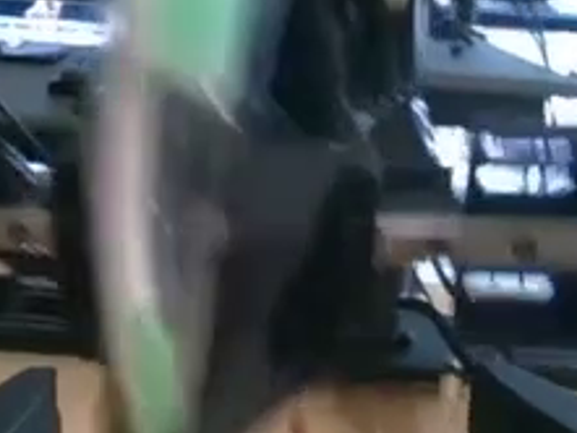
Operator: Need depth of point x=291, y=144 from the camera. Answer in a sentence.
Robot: Looking through the camera, point x=291, y=144 is about 0.170 meters away.
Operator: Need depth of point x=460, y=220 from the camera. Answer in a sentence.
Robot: Looking through the camera, point x=460, y=220 is about 0.201 meters away.
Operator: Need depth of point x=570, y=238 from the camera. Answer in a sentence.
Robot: Looking through the camera, point x=570, y=238 is about 0.198 meters away.
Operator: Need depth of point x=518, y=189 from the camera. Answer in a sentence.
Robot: Looking through the camera, point x=518, y=189 is about 0.199 meters away.
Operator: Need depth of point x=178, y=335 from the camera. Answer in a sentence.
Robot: Looking through the camera, point x=178, y=335 is about 0.130 meters away.
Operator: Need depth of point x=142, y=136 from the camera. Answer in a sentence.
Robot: Looking through the camera, point x=142, y=136 is about 0.110 meters away.
